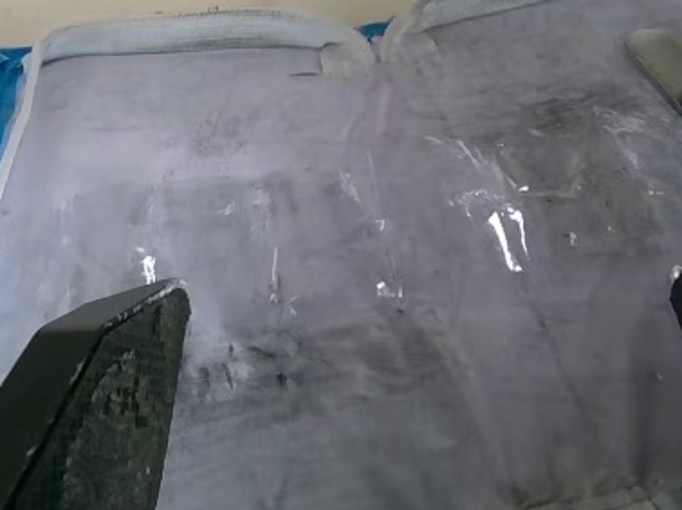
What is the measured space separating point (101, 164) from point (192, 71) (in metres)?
0.036

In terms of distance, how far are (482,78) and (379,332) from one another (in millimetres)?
71

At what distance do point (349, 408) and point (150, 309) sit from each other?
0.102 feet

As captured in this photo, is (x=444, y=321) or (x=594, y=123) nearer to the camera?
(x=444, y=321)

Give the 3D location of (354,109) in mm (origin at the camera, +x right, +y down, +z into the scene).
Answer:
(3, -30, 147)

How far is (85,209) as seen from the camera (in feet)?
0.435

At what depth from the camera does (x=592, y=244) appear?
114 millimetres

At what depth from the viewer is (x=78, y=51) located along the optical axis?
17.3 centimetres

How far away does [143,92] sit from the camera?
160mm

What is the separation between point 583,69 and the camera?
0.149m

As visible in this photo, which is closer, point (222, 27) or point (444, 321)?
point (444, 321)

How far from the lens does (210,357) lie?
4.26 inches

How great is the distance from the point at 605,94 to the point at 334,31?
0.066 m

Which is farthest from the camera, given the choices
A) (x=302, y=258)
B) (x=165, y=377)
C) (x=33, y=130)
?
(x=33, y=130)

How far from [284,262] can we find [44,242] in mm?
44

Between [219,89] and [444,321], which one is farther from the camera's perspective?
[219,89]

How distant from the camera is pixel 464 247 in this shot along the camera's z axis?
4.57 inches

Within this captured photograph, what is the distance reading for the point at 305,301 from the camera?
0.113m

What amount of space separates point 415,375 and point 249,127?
6.8 cm

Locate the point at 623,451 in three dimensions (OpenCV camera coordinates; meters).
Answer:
(0.037, 0.026, 0.092)

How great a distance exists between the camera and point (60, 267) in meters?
0.122

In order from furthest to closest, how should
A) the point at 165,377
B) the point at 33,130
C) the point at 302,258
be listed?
the point at 33,130, the point at 302,258, the point at 165,377

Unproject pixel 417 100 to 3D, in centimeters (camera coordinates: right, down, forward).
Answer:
(1.6, -3.2, 14.7)
